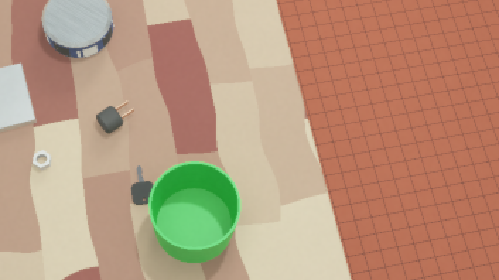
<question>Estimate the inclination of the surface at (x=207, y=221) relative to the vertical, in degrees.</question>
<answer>Approx. 90°.</answer>
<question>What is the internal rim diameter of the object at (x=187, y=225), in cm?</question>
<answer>Approx. 9.3 cm.</answer>
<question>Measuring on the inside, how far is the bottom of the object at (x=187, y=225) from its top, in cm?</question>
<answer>Approx. 7.4 cm.</answer>
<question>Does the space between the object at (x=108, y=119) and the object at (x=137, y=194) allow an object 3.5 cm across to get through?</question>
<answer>Yes.</answer>
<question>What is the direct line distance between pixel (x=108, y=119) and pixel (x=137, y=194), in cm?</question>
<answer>Approx. 9.6 cm.</answer>
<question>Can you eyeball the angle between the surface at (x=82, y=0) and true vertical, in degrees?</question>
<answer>Approx. 90°.</answer>
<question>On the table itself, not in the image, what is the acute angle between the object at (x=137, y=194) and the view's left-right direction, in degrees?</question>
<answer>Approx. 79°.</answer>
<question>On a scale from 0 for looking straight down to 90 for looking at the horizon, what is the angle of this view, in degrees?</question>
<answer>Approx. 22°.</answer>
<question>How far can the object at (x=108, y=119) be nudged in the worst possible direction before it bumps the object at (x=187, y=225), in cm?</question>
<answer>Approx. 10.1 cm.</answer>
